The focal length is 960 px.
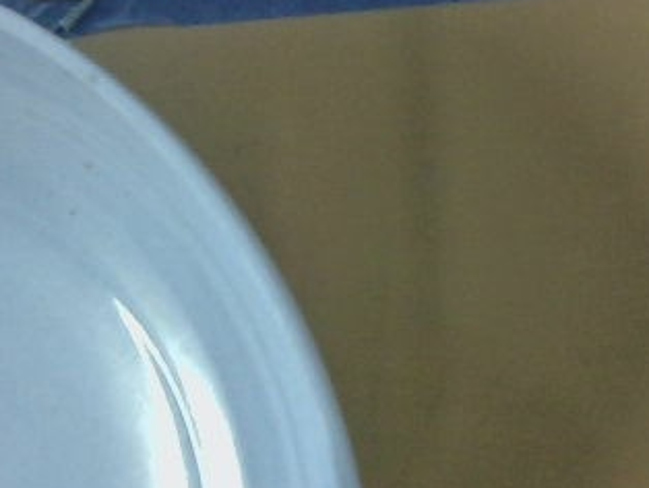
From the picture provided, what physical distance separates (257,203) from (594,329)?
77 mm

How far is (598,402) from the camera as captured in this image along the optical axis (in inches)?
8.03

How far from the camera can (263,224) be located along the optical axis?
0.22 meters

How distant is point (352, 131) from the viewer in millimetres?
207

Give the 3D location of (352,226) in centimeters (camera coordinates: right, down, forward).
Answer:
(0.6, -0.4, 21.1)

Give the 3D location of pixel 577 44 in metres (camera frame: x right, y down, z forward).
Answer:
(0.051, -0.040, 0.194)

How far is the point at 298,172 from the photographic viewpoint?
8.34 inches

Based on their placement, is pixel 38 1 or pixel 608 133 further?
pixel 38 1

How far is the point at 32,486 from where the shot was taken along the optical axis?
20.0 cm

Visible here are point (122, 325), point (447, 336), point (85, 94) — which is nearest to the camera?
point (85, 94)

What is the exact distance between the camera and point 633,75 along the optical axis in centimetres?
19.2

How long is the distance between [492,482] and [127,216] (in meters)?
0.10

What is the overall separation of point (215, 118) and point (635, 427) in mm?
112

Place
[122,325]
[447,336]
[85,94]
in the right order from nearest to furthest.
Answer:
1. [85,94]
2. [122,325]
3. [447,336]

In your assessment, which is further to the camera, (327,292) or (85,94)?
(327,292)

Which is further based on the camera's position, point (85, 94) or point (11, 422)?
point (11, 422)

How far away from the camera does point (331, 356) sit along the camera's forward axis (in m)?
0.22

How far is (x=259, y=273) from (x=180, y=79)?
67 millimetres

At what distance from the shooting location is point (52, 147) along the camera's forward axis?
0.17 metres

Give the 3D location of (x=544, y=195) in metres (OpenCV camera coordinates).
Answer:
(0.046, -0.010, 0.200)

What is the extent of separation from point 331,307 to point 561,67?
0.233ft

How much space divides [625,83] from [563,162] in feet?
0.06

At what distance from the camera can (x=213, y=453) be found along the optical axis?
0.608 feet
